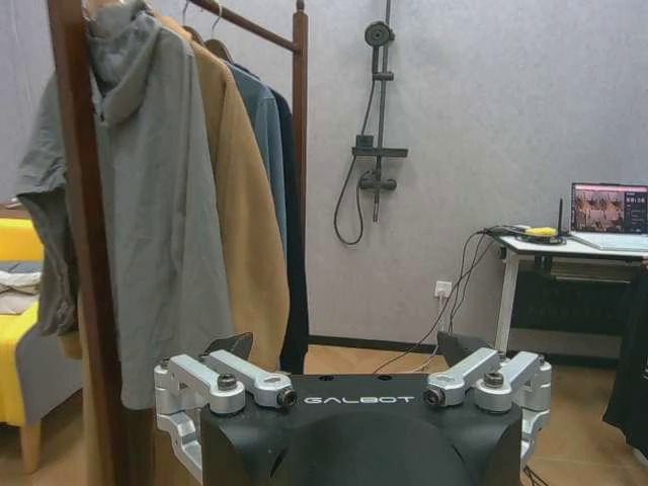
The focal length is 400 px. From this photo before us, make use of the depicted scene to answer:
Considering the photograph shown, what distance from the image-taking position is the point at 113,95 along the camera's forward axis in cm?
59.8

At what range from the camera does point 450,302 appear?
222.1 cm

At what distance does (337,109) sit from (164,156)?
5.239ft

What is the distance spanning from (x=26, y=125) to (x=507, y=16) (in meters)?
2.671

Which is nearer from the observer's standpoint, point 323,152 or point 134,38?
point 134,38

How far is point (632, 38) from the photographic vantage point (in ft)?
6.102

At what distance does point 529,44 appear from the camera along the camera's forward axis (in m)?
1.916

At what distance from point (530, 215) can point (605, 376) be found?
95.6 centimetres

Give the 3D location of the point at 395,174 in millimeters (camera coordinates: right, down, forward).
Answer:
(368, -393, 2119)

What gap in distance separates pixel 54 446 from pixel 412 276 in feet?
5.800

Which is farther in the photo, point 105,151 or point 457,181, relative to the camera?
point 457,181

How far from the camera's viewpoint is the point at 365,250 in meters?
2.223

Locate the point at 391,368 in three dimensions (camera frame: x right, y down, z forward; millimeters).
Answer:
(344, 631, 2103)

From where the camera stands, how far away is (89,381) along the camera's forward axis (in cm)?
75.4

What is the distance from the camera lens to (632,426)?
136.4cm

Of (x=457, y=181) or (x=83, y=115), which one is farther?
(x=457, y=181)

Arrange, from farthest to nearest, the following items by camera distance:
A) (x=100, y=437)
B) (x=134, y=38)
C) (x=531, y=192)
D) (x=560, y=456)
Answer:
(x=531, y=192) → (x=560, y=456) → (x=100, y=437) → (x=134, y=38)

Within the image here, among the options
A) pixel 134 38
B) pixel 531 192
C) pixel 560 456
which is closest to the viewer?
pixel 134 38

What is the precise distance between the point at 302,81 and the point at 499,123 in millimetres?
1198

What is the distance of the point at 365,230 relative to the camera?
2.200m

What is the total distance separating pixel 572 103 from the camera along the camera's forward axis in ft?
6.384

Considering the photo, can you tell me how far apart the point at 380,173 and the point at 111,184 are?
5.097ft

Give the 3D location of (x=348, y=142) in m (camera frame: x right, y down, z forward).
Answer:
(0.120, -0.564, 2.114)
